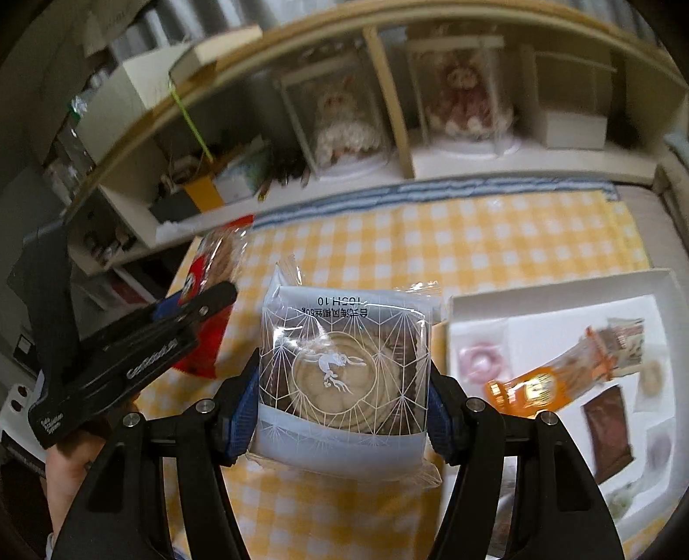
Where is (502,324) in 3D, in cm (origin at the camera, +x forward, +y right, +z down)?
(22.8, 15.3, 4.3)

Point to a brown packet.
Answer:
(610, 428)

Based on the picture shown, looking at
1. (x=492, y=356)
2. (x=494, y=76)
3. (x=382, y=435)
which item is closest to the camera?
(x=382, y=435)

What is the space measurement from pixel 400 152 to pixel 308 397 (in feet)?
1.18

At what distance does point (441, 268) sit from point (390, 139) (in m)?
0.27

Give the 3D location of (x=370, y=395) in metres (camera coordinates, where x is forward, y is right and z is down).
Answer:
(0.087, 0.009, 0.040)

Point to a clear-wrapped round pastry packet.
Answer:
[343,367]

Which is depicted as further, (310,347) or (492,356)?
(492,356)

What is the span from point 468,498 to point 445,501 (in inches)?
6.58

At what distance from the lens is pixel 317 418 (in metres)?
0.09

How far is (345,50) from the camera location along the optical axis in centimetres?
29.5

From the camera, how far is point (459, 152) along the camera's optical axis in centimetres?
39.4

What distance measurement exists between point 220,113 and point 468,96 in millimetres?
590

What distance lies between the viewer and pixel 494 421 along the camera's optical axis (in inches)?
2.48

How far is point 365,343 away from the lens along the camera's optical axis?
0.10m

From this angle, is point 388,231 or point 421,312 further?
point 388,231

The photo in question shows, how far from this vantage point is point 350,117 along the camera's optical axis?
39.1 cm

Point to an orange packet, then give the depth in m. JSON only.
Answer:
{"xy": [549, 380], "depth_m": 0.161}

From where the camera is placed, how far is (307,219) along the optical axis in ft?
1.30

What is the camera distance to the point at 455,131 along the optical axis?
38.1 cm

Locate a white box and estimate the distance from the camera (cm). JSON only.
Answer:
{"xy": [557, 297], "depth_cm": 20.1}
